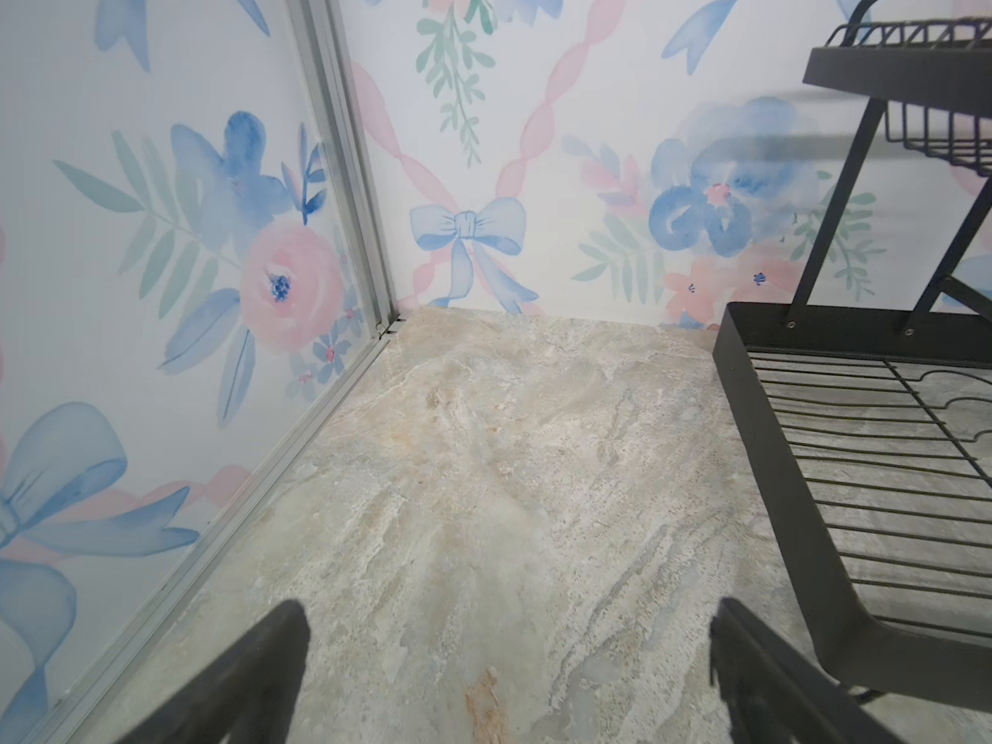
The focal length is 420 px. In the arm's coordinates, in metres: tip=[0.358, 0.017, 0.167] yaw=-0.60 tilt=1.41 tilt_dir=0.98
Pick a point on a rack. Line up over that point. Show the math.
Rack: pixel (926, 429)
Spot straight below the gripper: below the image
Gap right in the image ≈ 0.335 m
Gap up in the image ≈ 0.204 m
Image right, in the arm's axes = (cos(yaw), sin(yaw)) = (cos(-0.60), sin(-0.60)) = (0.825, -0.565)
Image up, in the arm's axes = (-sin(yaw), cos(yaw)) = (0.565, 0.825)
Move = gap right · image right + gap up · image up = 0.335 · (0.825, -0.565) + 0.204 · (0.565, 0.825) = (0.392, -0.021) m
Goal = tip + move = (0.358, 0.017) + (0.392, -0.021) = (0.750, -0.004) m
Length of the move = √(0.392² + (-0.021)²) = 0.393 m
Lined up already (within 0.02 m)? 0.393 ≥ 0.02, so no
